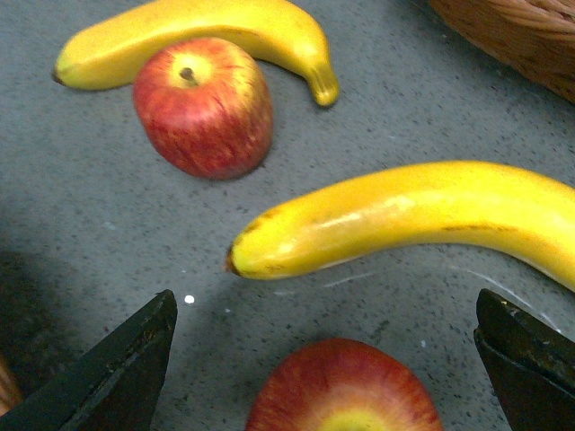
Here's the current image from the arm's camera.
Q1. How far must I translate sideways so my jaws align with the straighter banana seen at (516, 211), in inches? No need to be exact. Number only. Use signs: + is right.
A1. 4

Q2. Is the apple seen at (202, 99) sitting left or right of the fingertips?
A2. left

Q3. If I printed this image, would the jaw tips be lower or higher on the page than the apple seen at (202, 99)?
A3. lower

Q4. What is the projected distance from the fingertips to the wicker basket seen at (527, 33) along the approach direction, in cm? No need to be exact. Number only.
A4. 14

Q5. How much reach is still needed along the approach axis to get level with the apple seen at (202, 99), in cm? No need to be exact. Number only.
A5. 9

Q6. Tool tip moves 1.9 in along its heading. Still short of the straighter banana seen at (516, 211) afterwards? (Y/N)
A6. Y

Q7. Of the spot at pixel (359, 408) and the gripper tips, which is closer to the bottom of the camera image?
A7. the spot at pixel (359, 408)

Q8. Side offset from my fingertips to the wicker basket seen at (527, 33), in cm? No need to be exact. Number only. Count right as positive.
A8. 12

